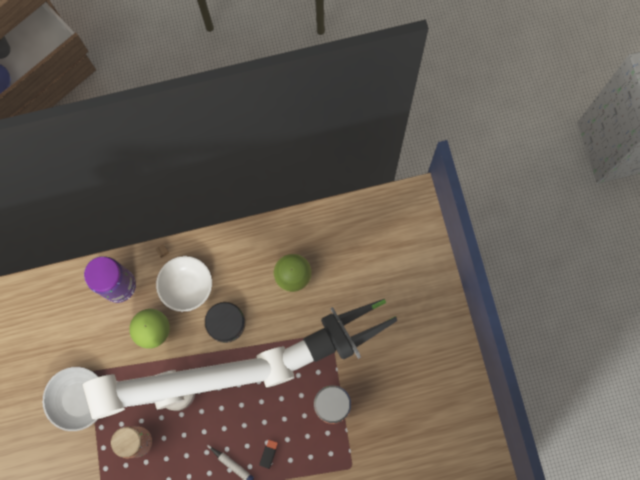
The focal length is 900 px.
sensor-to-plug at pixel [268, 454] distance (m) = 1.87
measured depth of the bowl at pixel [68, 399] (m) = 1.91
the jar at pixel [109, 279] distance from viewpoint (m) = 1.81
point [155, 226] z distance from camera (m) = 2.64
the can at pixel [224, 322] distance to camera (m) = 1.91
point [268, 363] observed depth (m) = 1.70
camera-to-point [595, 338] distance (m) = 2.85
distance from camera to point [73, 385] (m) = 1.92
